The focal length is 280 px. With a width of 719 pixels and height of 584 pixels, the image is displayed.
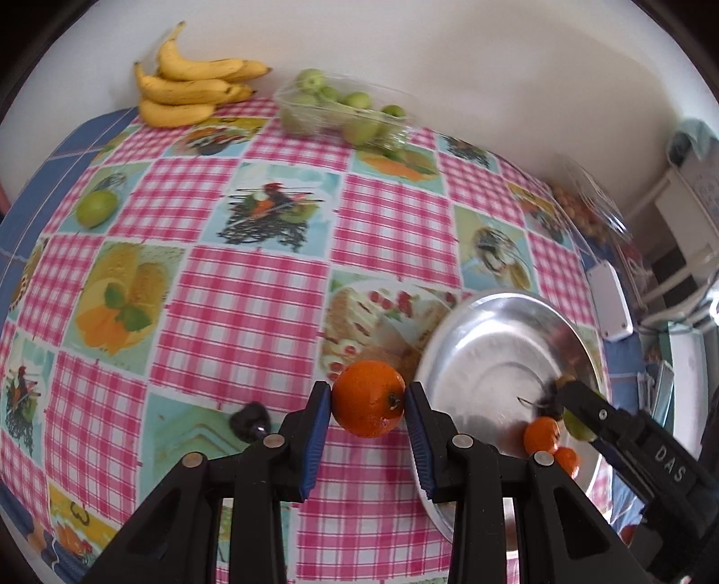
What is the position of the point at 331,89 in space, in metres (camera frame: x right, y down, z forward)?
(-0.048, -0.326, 0.293)

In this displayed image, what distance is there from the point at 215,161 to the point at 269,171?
0.07 m

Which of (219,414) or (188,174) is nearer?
(219,414)

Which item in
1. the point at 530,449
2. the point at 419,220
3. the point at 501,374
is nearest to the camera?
the point at 530,449

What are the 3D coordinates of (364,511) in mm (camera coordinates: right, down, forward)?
(0, 131, 152)

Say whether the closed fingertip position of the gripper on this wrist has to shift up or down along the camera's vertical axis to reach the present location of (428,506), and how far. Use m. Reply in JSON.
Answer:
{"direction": "down", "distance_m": 0.079}

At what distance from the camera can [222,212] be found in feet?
0.72

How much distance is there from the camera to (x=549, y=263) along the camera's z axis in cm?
30.1

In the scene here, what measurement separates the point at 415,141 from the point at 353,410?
1.260 feet

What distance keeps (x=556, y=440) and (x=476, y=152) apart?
425 millimetres

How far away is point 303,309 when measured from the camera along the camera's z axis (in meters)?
0.20

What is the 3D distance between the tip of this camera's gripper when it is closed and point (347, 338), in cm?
7.4

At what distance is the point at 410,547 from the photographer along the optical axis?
14.5 centimetres

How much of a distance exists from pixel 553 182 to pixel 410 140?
310 mm

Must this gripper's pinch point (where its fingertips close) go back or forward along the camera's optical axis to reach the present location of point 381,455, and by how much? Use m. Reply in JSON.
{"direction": "forward", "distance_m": 0.041}

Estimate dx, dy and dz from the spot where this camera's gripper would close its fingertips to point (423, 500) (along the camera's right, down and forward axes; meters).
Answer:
(0.036, 0.075, 0.006)

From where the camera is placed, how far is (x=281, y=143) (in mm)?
271

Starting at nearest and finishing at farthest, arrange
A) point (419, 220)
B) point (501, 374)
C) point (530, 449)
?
point (530, 449) < point (501, 374) < point (419, 220)

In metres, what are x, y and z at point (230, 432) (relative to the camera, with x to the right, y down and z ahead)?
(-0.088, 0.076, 0.154)

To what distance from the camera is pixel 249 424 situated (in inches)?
5.68

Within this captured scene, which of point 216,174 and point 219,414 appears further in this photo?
point 216,174

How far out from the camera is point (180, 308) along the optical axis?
17.7 cm

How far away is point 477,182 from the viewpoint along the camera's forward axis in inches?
13.02

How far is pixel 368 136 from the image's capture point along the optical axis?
279mm

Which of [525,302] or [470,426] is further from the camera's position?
[525,302]

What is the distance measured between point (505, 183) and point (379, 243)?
0.28 metres

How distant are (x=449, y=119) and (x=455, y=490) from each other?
48.6cm
